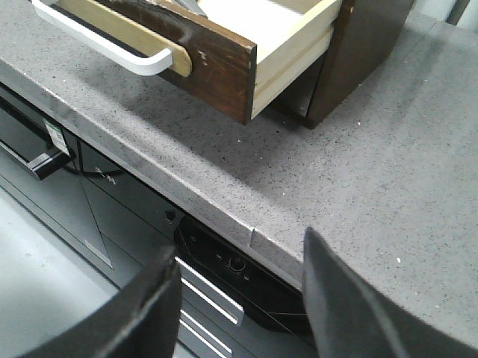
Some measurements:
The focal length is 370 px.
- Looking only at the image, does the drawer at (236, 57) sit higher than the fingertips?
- yes
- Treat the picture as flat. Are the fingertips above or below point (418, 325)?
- above
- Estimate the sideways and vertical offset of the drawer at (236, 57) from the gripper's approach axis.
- left 0.5 cm and up 5.2 cm
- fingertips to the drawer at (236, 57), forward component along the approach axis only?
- 20.2 cm
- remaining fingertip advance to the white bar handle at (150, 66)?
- 22.5 cm
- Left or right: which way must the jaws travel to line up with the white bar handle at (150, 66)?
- left
